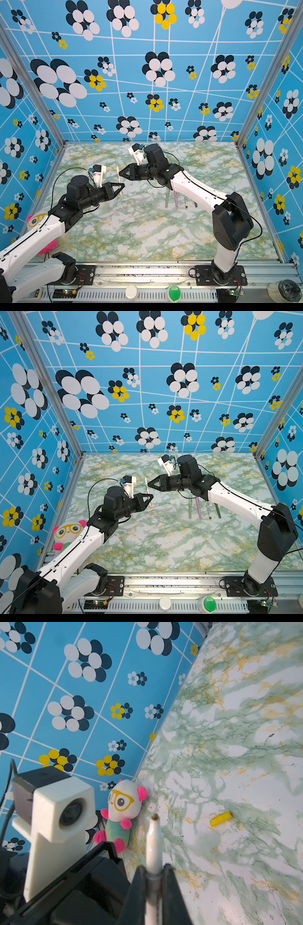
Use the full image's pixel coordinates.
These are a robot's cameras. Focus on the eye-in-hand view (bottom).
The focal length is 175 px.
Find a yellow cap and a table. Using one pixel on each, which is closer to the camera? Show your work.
Yellow cap: at (220, 819), depth ~ 31.0 cm
Table: at (293, 867), depth ~ 22.7 cm
Depths: 22.7 < 31.0
Closer to the camera: table
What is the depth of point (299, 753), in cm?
25.8
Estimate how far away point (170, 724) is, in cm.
52.7
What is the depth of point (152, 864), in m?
0.089
